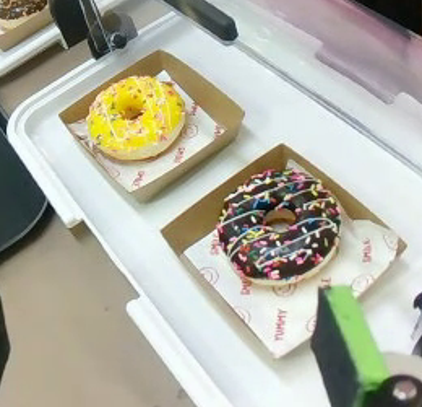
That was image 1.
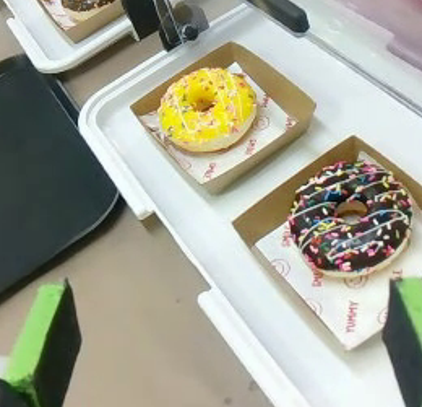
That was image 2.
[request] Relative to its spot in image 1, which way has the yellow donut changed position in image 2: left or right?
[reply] right
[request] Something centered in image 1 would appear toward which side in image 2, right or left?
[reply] right
